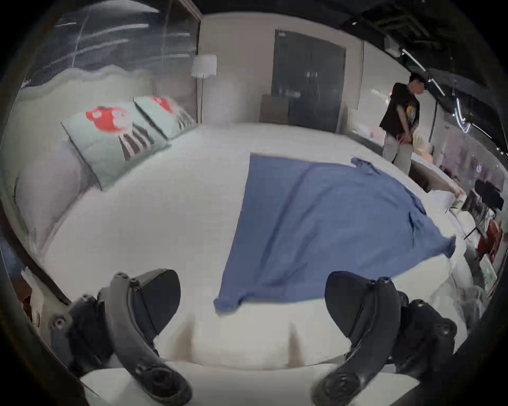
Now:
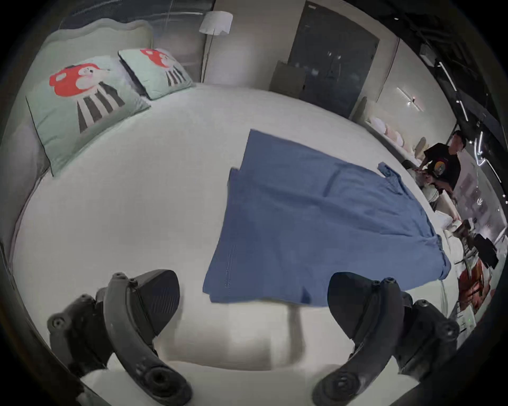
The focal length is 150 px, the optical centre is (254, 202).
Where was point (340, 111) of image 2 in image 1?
[326, 127]
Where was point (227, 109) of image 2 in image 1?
[231, 142]
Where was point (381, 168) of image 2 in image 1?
[353, 161]
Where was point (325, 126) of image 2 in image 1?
[306, 142]
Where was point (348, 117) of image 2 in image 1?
[335, 131]
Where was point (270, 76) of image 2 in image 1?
[258, 110]
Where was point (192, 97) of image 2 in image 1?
[201, 136]
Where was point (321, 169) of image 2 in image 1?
[300, 168]
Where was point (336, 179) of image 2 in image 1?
[312, 172]
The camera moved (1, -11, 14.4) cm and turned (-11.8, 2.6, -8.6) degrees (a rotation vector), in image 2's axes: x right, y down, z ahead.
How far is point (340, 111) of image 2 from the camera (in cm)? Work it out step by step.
In image 1: (326, 127)
Lens distortion: too large to triangulate
Depth by eye ≈ 220.6 cm
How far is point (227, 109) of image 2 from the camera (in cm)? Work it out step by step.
In image 1: (231, 142)
Lens distortion: too large to triangulate
Depth by eye ≈ 43.7 cm
